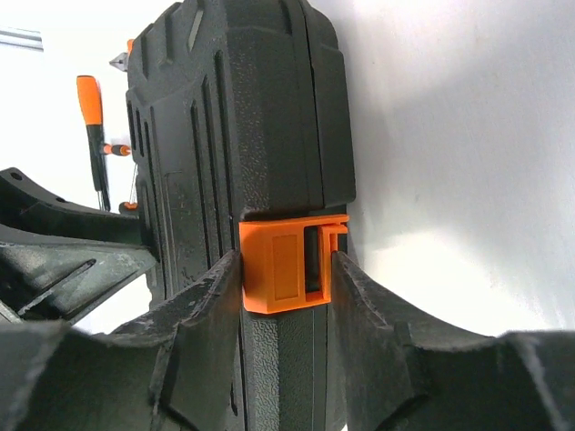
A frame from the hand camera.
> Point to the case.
(261,115)
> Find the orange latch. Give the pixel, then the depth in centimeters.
(274,267), 14.1 cm
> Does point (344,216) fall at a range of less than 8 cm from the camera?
No.
